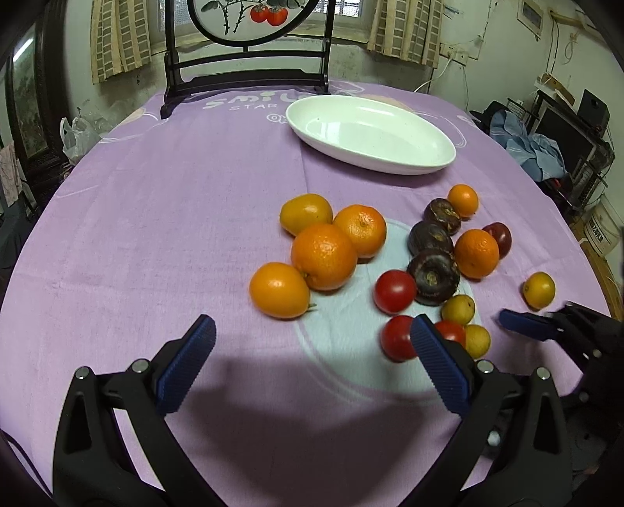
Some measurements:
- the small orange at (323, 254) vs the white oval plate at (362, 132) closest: small orange
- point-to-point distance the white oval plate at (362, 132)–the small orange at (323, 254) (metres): 0.27
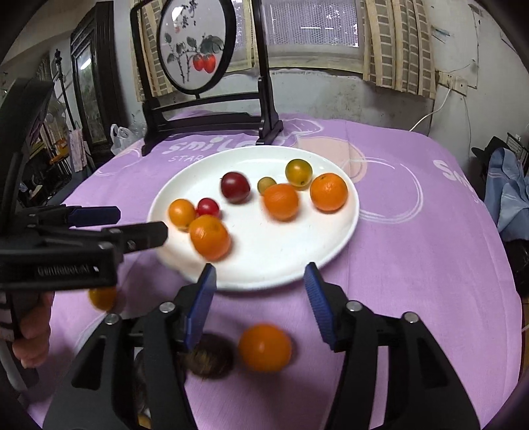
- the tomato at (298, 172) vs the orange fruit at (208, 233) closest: orange fruit
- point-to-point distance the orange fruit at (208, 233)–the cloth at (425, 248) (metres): 0.24
